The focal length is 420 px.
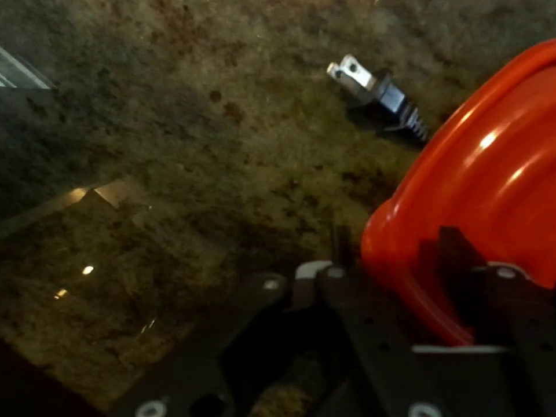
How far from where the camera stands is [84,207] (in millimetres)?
219

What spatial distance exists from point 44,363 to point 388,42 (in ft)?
0.798

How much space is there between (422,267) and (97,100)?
17.2cm

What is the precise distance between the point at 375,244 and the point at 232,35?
11.6 cm

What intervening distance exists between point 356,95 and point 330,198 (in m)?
0.051

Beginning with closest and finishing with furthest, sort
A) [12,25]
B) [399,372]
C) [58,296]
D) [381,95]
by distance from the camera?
[399,372], [381,95], [12,25], [58,296]

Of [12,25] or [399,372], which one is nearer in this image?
[399,372]

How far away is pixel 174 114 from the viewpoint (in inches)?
8.06

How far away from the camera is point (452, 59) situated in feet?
0.626

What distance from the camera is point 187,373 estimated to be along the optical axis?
88 mm

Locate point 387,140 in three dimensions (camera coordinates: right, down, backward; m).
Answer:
(0.053, -0.033, -0.201)

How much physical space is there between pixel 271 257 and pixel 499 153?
12.1 centimetres

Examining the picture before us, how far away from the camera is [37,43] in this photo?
201 mm

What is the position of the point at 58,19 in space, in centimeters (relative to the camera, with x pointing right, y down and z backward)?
(-9.6, -8.3, -19.8)

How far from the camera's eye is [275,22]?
19.2 centimetres

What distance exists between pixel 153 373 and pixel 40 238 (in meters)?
0.165

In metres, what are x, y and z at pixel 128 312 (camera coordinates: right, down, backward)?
(-0.078, 0.055, -0.231)

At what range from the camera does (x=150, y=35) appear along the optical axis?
197 mm

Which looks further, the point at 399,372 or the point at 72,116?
the point at 72,116

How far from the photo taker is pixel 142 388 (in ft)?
0.280

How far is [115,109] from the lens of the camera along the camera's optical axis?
206mm

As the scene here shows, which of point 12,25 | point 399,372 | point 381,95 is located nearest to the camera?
point 399,372

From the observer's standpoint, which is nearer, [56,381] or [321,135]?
[321,135]
